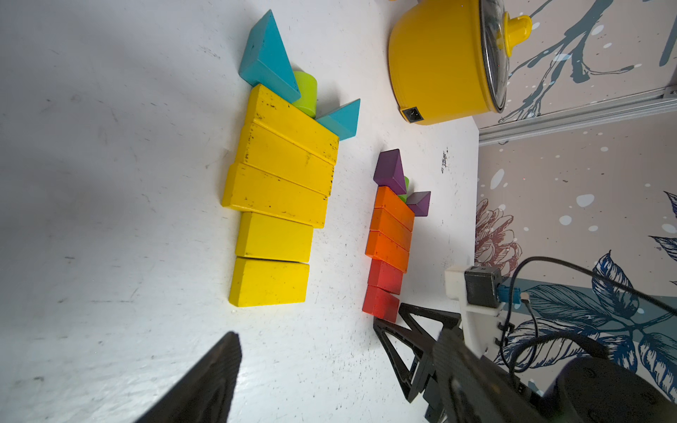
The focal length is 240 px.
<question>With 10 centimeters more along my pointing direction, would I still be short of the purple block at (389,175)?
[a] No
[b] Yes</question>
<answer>b</answer>
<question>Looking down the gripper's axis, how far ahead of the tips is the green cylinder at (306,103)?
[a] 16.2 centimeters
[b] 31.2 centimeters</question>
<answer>a</answer>
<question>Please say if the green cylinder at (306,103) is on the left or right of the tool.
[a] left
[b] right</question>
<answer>a</answer>
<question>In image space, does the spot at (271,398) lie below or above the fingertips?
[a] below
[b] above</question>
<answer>a</answer>
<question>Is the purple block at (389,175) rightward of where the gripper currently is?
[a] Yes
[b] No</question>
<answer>a</answer>
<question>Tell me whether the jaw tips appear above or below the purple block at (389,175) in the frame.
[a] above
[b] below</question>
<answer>b</answer>
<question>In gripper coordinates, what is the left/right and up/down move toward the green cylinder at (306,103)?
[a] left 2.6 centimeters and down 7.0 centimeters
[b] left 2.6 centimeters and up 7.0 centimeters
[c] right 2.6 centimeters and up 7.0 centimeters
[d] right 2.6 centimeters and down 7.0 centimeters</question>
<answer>b</answer>
